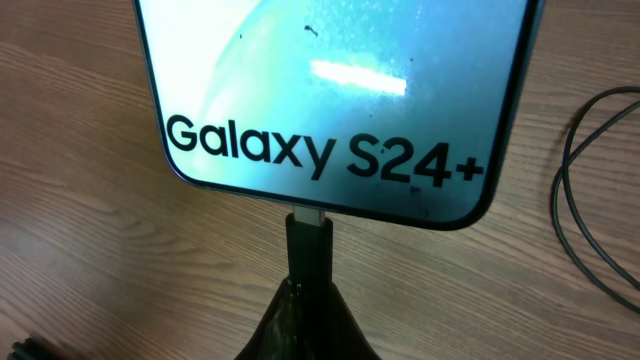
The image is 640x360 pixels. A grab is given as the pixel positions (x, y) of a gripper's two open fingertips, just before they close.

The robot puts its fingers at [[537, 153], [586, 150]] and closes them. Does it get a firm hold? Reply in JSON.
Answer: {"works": false, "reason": "slips"}

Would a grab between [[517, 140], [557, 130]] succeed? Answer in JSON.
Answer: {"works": false, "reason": "misses"}

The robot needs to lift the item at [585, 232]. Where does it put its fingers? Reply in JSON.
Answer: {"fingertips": [[549, 199], [583, 194]]}

